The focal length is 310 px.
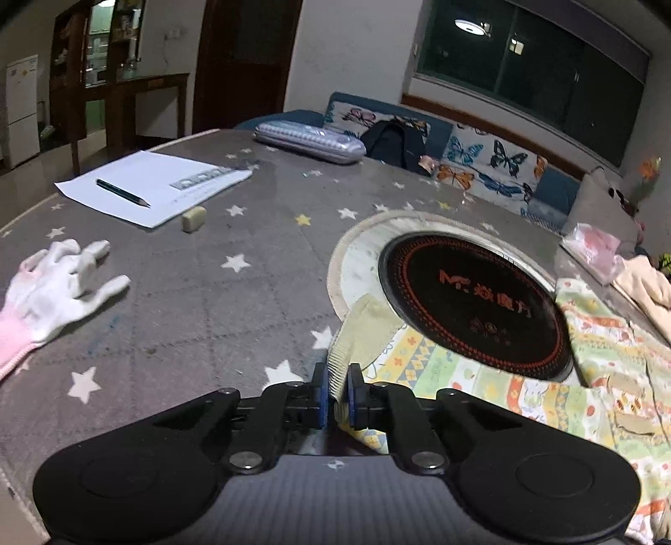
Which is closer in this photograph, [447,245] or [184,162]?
[447,245]

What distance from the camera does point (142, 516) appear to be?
0.035 meters

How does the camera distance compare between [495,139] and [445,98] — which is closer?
[495,139]

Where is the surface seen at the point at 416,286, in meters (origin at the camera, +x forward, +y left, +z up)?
(0.284, -0.073, 0.008)

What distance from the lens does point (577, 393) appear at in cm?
19.2

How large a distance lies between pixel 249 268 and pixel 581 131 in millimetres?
2993

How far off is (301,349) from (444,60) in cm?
273.5

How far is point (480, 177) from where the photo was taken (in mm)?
1541

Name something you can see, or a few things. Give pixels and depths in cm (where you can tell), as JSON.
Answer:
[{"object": "white glove", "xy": [55, 289]}, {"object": "pencil case", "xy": [310, 138], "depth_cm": 50.7}, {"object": "pale green ribbed cuff", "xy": [365, 323]}, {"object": "black hotplate", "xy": [474, 302], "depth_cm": 28.5}, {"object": "paper sheet", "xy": [154, 184], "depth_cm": 34.2}, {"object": "eraser", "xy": [193, 218], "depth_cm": 27.2}]

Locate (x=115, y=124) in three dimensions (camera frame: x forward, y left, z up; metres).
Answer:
(1.775, 1.822, 1.398)

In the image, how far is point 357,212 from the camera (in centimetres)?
37.4

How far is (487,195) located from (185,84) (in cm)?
241.8

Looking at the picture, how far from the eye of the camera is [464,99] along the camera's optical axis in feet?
6.286

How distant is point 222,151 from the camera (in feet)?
1.573

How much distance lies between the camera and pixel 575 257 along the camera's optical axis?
1.442ft

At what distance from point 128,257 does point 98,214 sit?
0.115 metres

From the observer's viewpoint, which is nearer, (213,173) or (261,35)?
(213,173)

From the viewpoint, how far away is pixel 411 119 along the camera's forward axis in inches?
62.29
